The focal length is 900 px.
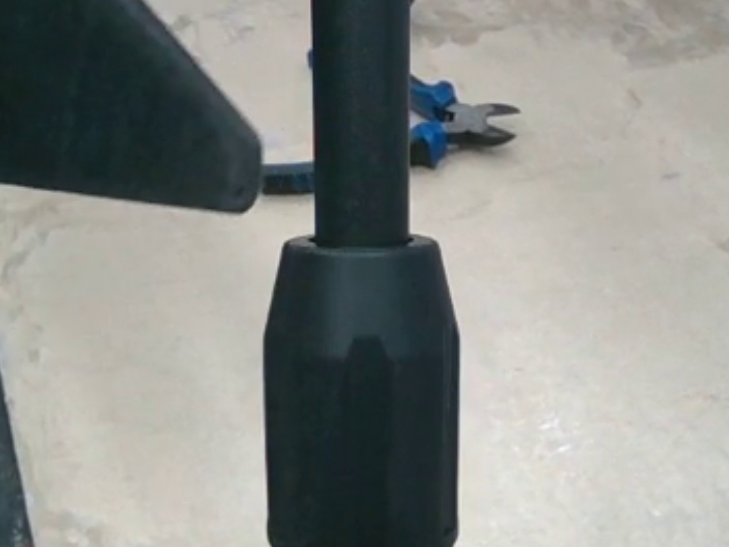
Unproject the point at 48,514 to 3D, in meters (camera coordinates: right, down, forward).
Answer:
(-0.144, 0.110, 0.401)

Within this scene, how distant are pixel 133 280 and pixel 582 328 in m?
0.239

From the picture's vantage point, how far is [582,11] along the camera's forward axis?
0.610 meters

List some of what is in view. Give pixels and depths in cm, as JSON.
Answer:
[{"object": "black mic support", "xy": [361, 405], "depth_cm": 10.1}]

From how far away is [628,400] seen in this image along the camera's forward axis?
0.405 metres

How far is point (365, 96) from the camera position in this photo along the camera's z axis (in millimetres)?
101

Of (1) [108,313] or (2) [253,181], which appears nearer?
(2) [253,181]

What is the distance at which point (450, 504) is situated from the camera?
10.8 cm

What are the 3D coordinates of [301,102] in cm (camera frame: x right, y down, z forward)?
(-4.0, -10.5, 57.7)

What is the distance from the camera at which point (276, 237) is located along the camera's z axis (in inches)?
19.80

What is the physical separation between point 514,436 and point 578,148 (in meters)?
0.197

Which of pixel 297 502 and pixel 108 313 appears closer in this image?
pixel 297 502

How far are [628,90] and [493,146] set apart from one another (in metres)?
0.095

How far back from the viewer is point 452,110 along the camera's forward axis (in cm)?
53.0

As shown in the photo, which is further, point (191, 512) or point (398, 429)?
point (191, 512)

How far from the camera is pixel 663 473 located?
377 millimetres

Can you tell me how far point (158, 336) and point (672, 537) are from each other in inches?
10.49

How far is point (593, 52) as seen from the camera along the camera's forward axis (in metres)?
0.580
